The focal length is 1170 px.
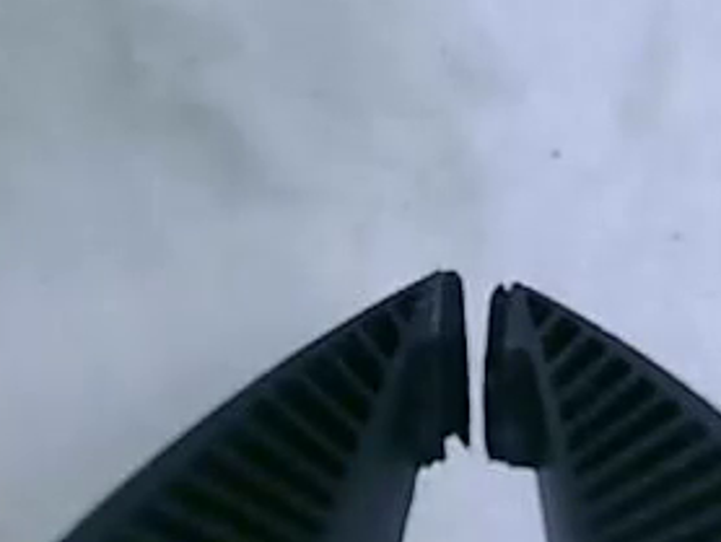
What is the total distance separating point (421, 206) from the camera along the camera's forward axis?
15.7 cm

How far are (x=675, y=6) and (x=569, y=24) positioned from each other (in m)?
0.014

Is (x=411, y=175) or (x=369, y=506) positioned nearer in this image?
(x=369, y=506)

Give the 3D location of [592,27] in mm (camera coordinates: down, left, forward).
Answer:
(-31, -30, 147)

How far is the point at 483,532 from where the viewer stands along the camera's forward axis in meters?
0.169

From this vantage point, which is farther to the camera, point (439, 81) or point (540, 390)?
point (439, 81)

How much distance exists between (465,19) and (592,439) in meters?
0.066

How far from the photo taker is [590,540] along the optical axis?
9.4 centimetres

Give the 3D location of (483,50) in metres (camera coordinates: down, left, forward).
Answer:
(-0.029, -0.016, 0.150)

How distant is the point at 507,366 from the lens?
0.118m

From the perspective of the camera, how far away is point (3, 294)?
0.548 ft

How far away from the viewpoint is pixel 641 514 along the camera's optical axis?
95 millimetres

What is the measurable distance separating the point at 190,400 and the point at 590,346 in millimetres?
71

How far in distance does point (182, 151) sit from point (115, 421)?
3.9cm

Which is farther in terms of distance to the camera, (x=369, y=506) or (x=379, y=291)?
(x=379, y=291)

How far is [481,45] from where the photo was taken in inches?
5.89

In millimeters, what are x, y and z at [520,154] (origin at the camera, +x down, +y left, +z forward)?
(-15, -21, 153)

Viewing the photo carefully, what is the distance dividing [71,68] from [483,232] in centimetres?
5.8

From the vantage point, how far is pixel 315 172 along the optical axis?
0.157m

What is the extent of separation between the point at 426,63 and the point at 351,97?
0.43 inches

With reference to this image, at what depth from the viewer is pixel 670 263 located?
0.155 meters
